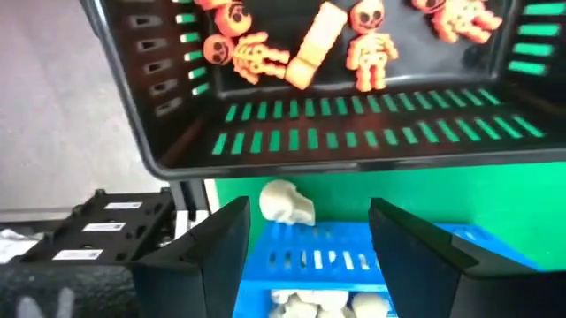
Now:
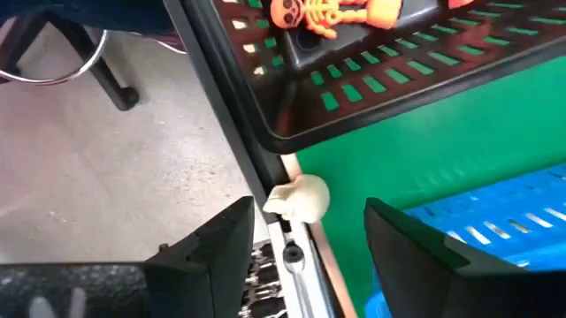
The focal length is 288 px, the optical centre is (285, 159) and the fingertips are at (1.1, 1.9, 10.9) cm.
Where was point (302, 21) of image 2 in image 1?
[229, 63]
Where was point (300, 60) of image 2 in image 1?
[224, 91]
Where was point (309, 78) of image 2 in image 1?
[226, 111]
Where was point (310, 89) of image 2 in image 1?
[218, 125]
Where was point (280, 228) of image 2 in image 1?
[187, 216]
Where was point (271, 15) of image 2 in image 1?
[203, 51]
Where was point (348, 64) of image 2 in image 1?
[260, 110]
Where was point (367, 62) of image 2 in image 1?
[273, 113]
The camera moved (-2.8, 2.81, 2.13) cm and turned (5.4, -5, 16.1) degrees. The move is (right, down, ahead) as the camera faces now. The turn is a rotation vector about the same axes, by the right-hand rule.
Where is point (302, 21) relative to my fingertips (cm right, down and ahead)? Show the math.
In image 1: (229, 63)
Lens distortion: small
With the camera's turn undone = (229, 63) rotated by (-5.4, 5, -16.1) degrees = (236, 108)
Disparity in y = 108 - 21 = 87 px
Pixels from centre = 108 - 159 = -51 px
Depth = (focal length × move down - pixels from centre × move ahead) / disparity = (288 × 2.81 - (-51) × 2.13) / 87 = (809.28 - (-108.63)) / 87 = 917.91 / 87 = 10.6 cm
Right of the camera = (x - centre x) × depth / focal length = (302 - 285) × 10.6 / 288 = 0.6 cm
Down from the camera = (y - centre y) × depth / focal length = (21 - 159) × 10.6 / 288 = -5.1 cm
From the fingertips = (right, down, depth) - fingertips = (0.6, -5.1, 10.6) - (1.1, 1.9, 10.9) = (-0.5, -7.0, -0.3) cm
Would closing now pinch that exact spot? no
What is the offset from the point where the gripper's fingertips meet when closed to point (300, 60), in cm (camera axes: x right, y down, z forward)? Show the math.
In image 1: (224, 91)
Lens distortion: small
With the camera's turn undone = (224, 91) rotated by (-5.4, 5, -16.1) degrees = (238, 135)
Disparity in y = 135 - 60 = 75 px
Pixels from centre = 135 - 159 = -24 px
Depth = (focal length × move down - pixels from centre × move ahead) / disparity = (288 × 2.81 - (-24) × 2.13) / 75 = (809.28 - (-51.12)) / 75 = 860.4 / 75 = 11.5 cm
Right of the camera = (x - centre x) × depth / focal length = (300 - 285) × 11.5 / 288 = 0.6 cm
Down from the camera = (y - centre y) × depth / focal length = (60 - 159) × 11.5 / 288 = -4.0 cm
From the fingertips = (right, down, depth) - fingertips = (0.6, -4.0, 11.5) - (1.1, 1.9, 10.9) = (-0.5, -5.9, 0.6) cm
Would closing now pinch that exact spot? no
